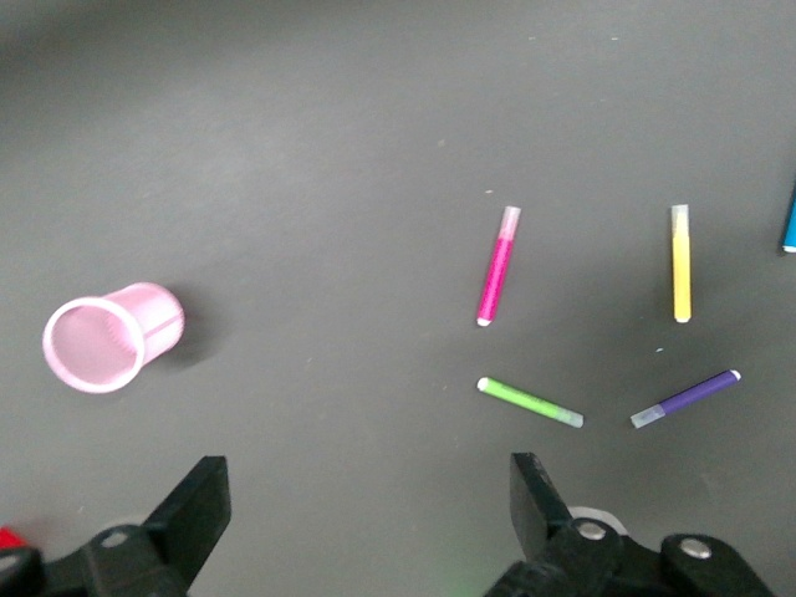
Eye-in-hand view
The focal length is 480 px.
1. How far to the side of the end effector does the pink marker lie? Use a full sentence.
The side-to-side move that centers the gripper on the pink marker is 4.5 inches to the right.
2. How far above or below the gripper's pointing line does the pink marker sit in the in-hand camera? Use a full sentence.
In the wrist camera image, the vertical offset of the pink marker from the gripper's pointing line is 2.8 inches up.
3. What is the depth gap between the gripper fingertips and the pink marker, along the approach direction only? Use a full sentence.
Counting only the direction the gripper points, the pink marker is ahead of the jaw tips by 14.5 inches.
